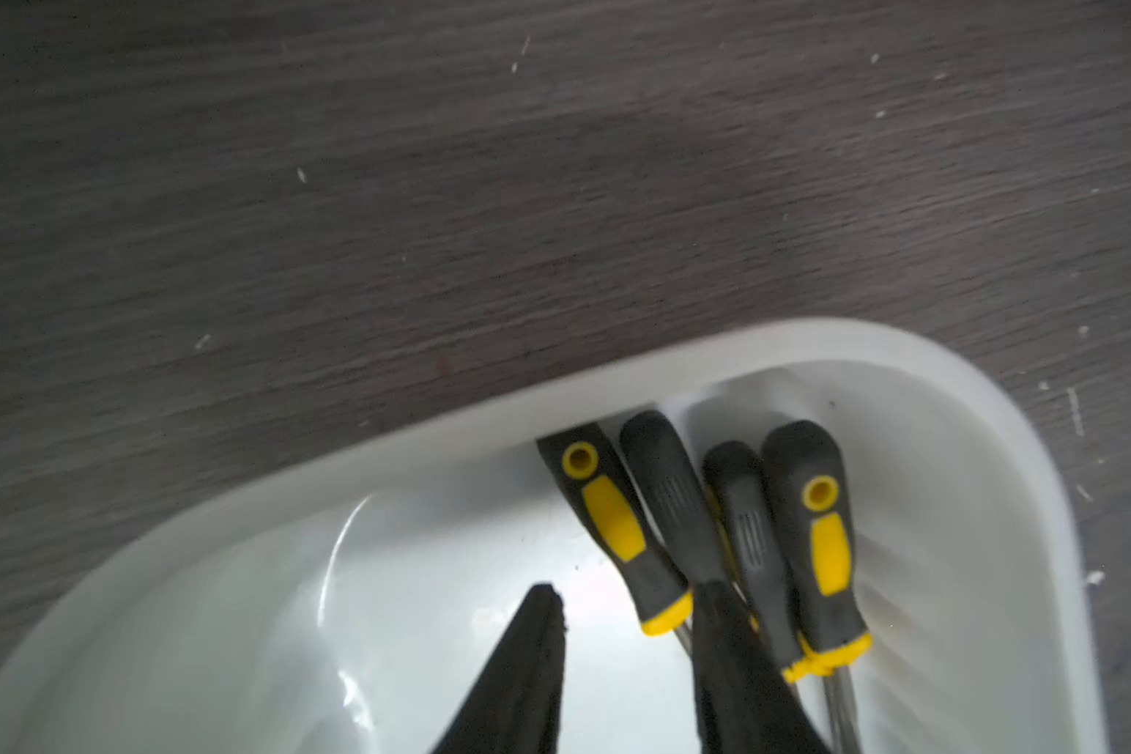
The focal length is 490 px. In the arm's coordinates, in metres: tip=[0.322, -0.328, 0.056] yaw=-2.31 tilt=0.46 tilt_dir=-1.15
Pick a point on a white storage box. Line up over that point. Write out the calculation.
White storage box: at (354, 624)
Spot straight below the gripper: (602, 560)
Error right in the picture ≈ -0.057 m
Error up in the picture ≈ -0.013 m
Picture right, in the arm's axes = (cos(yaw), sin(yaw)) = (cos(-2.31), sin(-2.31)) = (-0.674, -0.739)
Picture up, in the arm's axes = (-sin(yaw), cos(yaw)) = (0.739, -0.674)
Move = error right × picture right + error up × picture up = -0.057 × (-0.674, -0.739) + (-0.013) × (0.739, -0.674) = (0.029, 0.051) m
Goal = tip + move = (0.322, -0.328) + (0.029, 0.051) = (0.351, -0.277) m
Distance to move = √(0.029² + 0.051²) = 0.059 m
Lined up before the move (within 0.02 m)? 0.059 ≥ 0.02, so no
